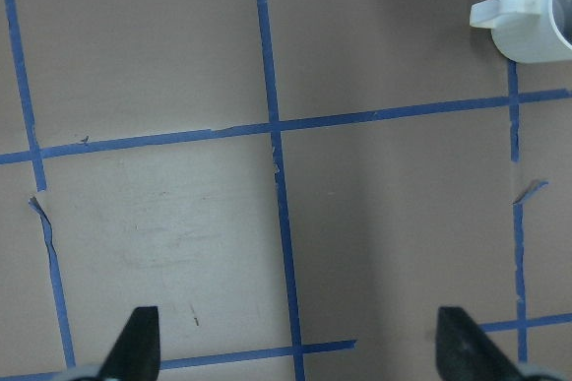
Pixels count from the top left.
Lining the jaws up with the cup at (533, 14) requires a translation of 20 cm to the right and 15 cm up.
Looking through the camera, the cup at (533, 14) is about 36 cm away.
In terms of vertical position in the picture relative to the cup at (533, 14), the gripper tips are further down.
